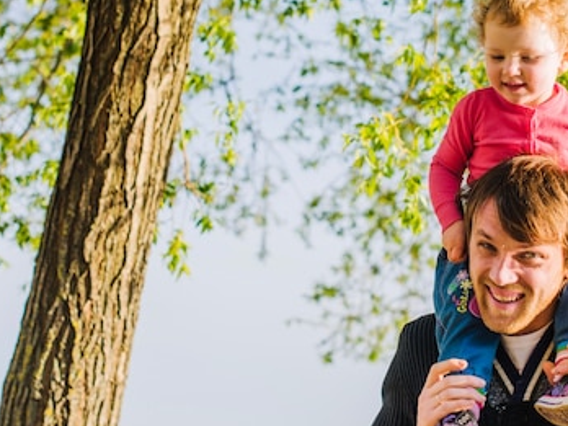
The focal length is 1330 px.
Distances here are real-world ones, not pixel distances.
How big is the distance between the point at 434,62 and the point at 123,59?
6.40ft

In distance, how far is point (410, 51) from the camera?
6989mm

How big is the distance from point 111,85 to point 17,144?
12.4 ft

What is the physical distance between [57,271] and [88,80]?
2.90 ft

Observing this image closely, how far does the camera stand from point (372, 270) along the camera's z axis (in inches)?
431

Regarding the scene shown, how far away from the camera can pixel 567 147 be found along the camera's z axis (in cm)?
343

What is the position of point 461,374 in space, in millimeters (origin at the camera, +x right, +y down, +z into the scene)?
(373, 341, 2794)

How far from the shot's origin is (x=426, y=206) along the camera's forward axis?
26.2 feet

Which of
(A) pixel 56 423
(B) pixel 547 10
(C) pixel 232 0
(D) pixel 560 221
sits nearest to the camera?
(D) pixel 560 221

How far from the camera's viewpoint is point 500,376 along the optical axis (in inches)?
114

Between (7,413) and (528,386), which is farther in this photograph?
(7,413)

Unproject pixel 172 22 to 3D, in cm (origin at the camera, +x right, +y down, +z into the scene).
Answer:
(-51, -87, 603)

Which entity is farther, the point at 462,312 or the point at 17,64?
the point at 17,64

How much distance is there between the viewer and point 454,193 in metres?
3.49

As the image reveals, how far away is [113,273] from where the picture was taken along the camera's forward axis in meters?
5.87

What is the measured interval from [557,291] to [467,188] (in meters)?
0.62

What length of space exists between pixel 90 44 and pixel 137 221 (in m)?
0.86

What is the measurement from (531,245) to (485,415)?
0.39 meters

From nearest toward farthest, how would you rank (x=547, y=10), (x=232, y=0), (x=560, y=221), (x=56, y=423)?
(x=560, y=221)
(x=547, y=10)
(x=56, y=423)
(x=232, y=0)

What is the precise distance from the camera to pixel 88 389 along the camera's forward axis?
5796 mm

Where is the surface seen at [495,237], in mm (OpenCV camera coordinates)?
(445, 52, 2781)

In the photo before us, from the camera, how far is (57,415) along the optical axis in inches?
227

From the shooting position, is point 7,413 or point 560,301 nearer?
point 560,301
